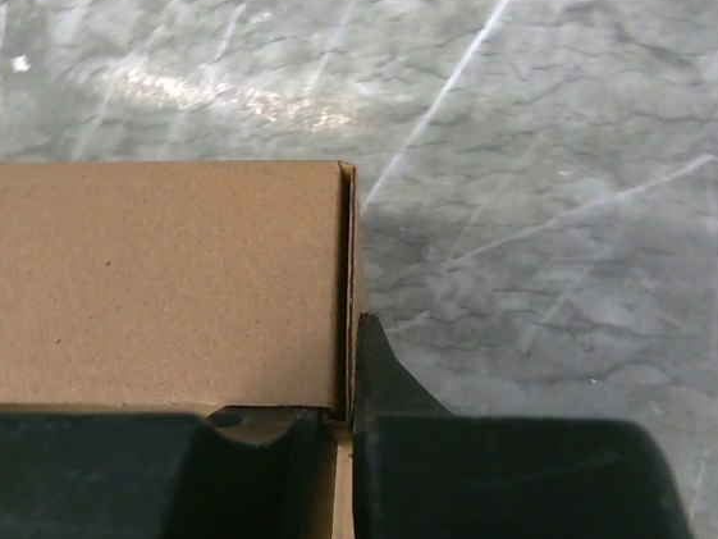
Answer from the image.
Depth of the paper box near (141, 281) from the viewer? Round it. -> Around 10 cm.
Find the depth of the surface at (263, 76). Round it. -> 18 cm, roughly.
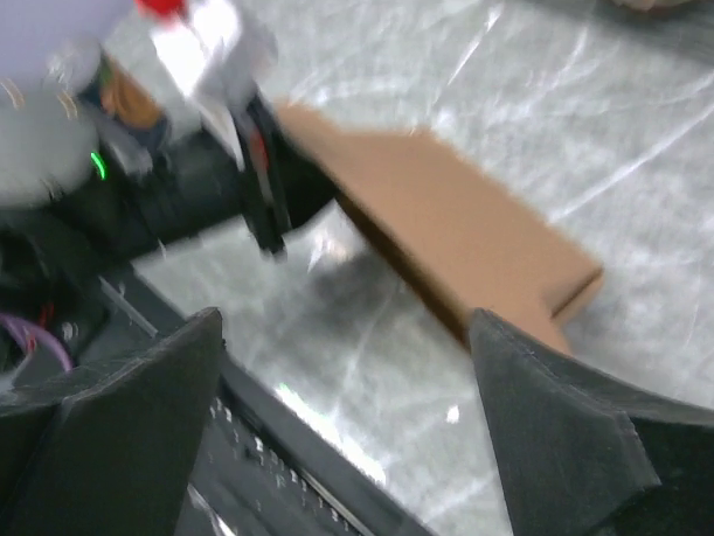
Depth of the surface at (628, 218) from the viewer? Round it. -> Around 34 cm.
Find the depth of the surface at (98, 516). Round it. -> 8 cm, roughly.
